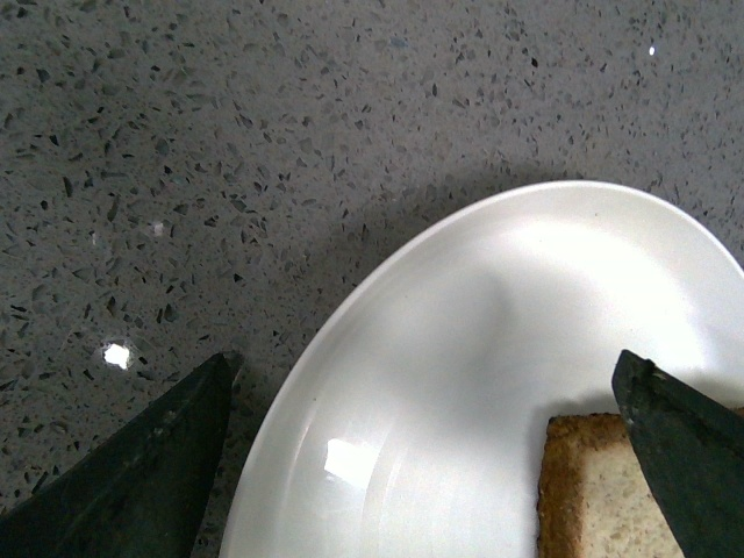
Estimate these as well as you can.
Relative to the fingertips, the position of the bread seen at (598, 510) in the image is lower.
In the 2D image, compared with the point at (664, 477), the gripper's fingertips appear higher.
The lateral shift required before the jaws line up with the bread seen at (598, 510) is 0.050m to the right.
